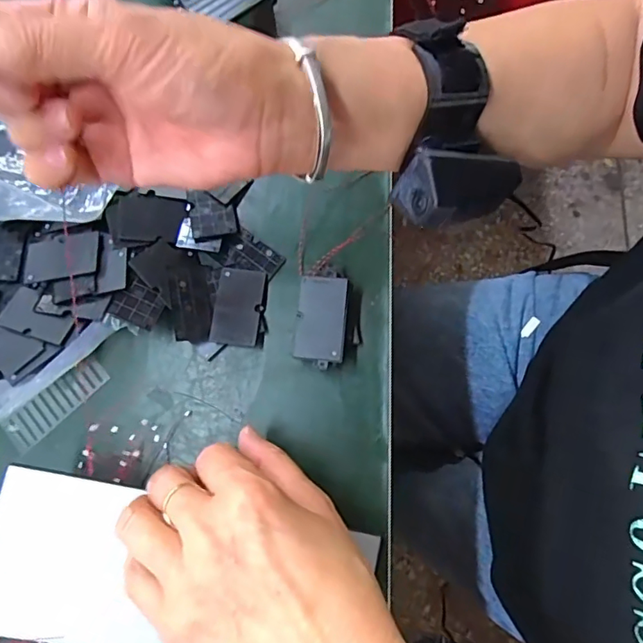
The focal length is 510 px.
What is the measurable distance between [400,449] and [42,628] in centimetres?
31.8

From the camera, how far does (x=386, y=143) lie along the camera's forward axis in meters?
0.250

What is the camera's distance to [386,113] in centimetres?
23.6

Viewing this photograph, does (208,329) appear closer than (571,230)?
Yes

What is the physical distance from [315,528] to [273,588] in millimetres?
30

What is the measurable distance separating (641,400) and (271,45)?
0.792 feet

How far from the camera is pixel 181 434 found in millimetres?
310

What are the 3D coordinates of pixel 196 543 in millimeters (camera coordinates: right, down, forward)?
(-52, 92, 209)

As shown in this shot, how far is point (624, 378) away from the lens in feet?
0.869

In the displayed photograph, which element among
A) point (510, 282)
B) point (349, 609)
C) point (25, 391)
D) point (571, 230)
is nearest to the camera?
point (349, 609)

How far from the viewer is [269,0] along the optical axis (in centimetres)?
33.4

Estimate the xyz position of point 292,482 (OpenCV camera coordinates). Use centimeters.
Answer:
(-1.4, 8.0, 25.1)

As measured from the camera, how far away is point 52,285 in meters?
0.312

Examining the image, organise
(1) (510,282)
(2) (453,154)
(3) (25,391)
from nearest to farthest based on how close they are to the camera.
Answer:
(2) (453,154)
(3) (25,391)
(1) (510,282)

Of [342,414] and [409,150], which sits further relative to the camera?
[342,414]

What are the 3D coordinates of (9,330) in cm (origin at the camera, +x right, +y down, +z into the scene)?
(-19.2, 0.6, 31.1)

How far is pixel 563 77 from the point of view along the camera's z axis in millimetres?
271

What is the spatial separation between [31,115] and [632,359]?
0.298 meters

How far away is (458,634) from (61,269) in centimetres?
96.8

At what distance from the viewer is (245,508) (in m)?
0.211

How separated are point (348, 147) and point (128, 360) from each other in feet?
0.621

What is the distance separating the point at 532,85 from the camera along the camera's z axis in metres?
0.267

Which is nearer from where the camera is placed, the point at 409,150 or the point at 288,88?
the point at 288,88
